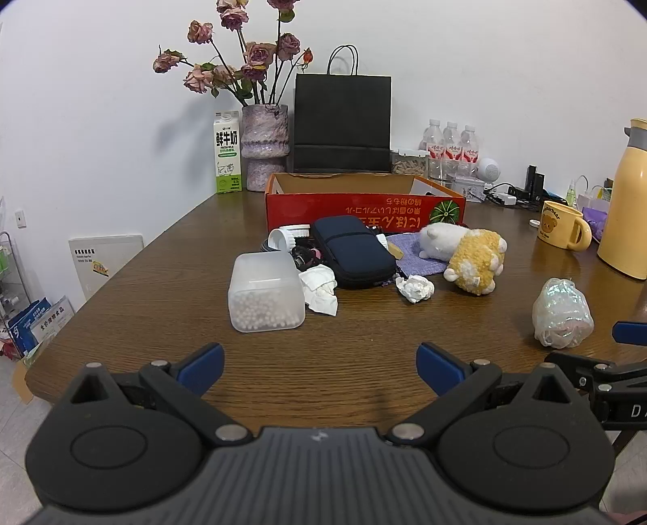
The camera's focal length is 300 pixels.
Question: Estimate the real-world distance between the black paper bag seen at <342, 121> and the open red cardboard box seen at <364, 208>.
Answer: ~40.2 cm

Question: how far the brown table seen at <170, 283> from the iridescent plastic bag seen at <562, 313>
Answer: ~42.0 cm

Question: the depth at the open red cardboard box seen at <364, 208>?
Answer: ~44.9 cm

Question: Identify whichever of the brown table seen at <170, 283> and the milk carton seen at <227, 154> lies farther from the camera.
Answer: the milk carton

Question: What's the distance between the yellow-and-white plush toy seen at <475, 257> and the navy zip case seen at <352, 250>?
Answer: ~13.9 cm

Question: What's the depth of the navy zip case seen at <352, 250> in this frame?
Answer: ~33.8 cm

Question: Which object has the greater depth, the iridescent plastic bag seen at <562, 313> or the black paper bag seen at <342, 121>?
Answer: the black paper bag

